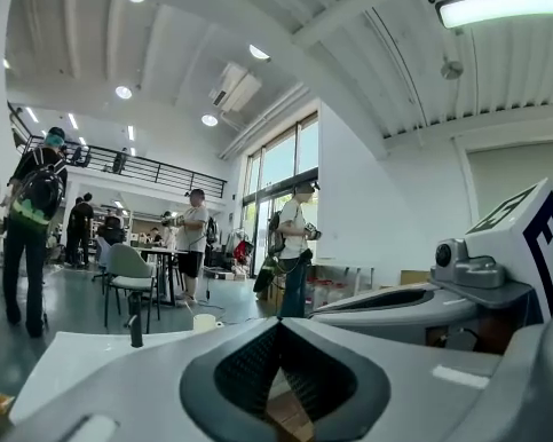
Relative to the camera, pixel [182, 203] sits at a depth of 5.9 m.
The depth at pixel [124, 178] is 4.5 m.
In this image, the depth of pixel [378, 221] is roughly 2.3 m.
The picture puts pixel [238, 216] at a depth of 6.0 m.
As for pixel [227, 312] and pixel [174, 168], the farther away is pixel [174, 168].
As the crow flies, pixel [238, 216] to pixel [182, 203] is 2.2 m.
Pixel [298, 134] has a depth from the camera of 4.5 m.
